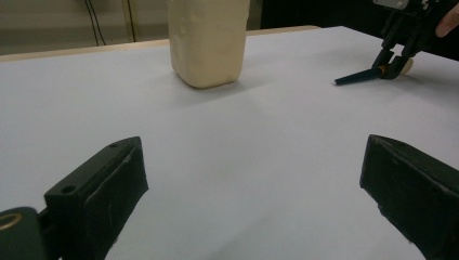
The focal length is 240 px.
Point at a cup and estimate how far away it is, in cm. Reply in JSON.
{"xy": [209, 41], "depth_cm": 26.8}
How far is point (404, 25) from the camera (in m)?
0.364
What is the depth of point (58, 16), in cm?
112.9
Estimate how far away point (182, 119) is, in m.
0.253
